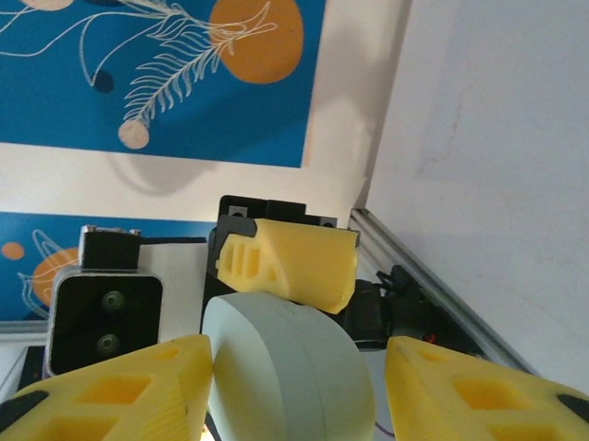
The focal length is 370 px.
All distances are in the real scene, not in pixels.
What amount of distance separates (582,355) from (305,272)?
331mm

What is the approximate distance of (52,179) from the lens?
644 millimetres

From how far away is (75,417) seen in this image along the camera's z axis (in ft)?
0.189

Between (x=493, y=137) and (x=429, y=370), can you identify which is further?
(x=493, y=137)

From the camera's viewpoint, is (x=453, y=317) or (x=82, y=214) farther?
(x=82, y=214)

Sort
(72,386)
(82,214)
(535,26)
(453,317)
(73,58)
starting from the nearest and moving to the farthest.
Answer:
(72,386), (535,26), (453,317), (73,58), (82,214)

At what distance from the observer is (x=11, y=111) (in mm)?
592

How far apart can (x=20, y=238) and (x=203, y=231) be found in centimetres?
32.6

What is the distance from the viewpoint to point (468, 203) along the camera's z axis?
455 millimetres

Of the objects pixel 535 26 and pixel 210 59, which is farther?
pixel 210 59

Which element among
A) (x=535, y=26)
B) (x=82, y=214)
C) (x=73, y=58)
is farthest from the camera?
(x=82, y=214)

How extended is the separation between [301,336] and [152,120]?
2.114 ft

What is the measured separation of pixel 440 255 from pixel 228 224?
16.73 inches

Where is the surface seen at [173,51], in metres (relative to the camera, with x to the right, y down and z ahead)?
(-0.199, -0.279, 0.607)

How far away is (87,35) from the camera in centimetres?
57.4

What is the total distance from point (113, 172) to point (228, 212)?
0.569 metres

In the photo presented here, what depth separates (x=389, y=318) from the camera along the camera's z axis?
477mm

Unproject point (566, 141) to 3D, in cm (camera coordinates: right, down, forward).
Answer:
(24.7, -7.2, 33.4)

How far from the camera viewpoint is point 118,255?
0.162 m

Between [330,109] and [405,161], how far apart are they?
0.190m

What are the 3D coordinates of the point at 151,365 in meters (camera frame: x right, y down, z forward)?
(-0.028, 0.029, 0.073)

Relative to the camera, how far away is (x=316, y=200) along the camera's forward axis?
769 mm

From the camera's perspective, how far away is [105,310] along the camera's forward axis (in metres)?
0.149
